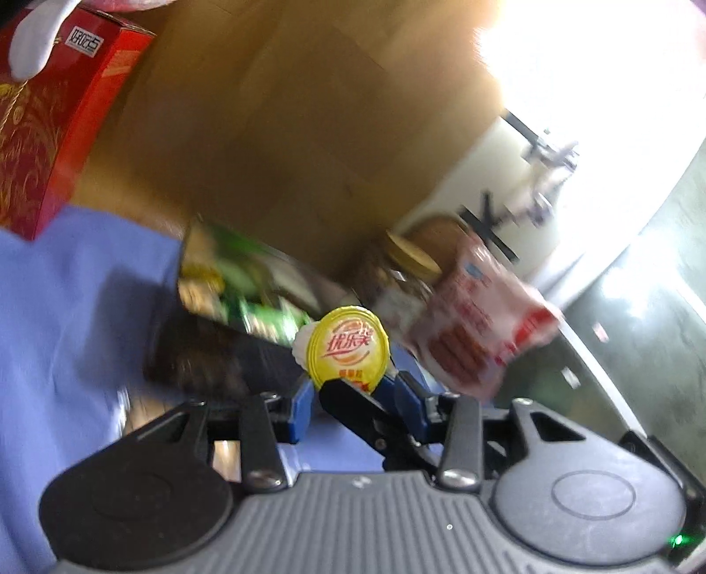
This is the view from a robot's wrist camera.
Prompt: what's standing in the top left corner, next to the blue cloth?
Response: a red box

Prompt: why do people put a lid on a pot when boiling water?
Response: the lid traps heat, so the water boils faster and uses less energy.

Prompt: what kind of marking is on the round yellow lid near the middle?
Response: it has red and white chinese characters printed on it.

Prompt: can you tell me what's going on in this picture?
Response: a black robot gripper is in front of a round yellow-topped item, with a dark container of packets, a jar, a pinkish bag and a red box on a table behind it.

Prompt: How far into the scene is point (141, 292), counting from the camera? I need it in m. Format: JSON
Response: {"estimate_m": 0.238}

